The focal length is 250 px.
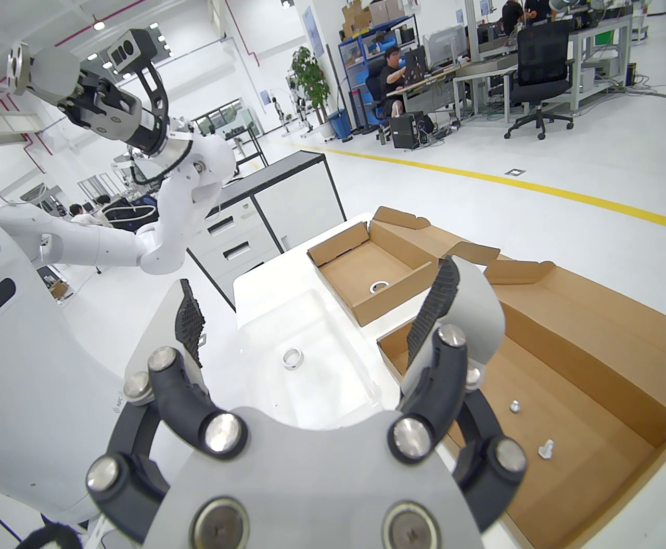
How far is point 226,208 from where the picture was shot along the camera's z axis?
1.045 m

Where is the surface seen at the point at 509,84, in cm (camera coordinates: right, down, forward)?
(233.4, -224.2, 282.3)

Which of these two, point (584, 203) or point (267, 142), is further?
point (267, 142)

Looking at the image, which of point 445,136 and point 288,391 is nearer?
point 288,391

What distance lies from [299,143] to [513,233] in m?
4.956

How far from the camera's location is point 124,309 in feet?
9.391

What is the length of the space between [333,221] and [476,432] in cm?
121.2

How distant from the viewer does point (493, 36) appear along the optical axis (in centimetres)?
340.8

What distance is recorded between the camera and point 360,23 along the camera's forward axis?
4110 mm

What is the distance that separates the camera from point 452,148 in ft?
9.981

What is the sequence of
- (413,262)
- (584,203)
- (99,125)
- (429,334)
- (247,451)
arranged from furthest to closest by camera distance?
1. (584,203)
2. (413,262)
3. (99,125)
4. (429,334)
5. (247,451)

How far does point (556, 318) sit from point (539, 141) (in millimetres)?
3114

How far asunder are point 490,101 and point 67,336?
5.315 meters

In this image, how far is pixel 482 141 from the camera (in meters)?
2.904

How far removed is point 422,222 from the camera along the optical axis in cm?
89.6

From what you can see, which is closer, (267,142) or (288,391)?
(288,391)

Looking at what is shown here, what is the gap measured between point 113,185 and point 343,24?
5.735 meters

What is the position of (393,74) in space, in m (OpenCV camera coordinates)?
(1.097, -2.887, 3.592)

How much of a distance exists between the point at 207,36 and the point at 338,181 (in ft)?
16.022

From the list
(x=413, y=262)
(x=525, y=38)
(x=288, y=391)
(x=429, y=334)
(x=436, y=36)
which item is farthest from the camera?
(x=436, y=36)

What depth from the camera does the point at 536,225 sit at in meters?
1.579

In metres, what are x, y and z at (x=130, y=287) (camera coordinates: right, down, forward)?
(-2.537, 0.283, 3.311)

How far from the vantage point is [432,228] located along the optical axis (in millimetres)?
882
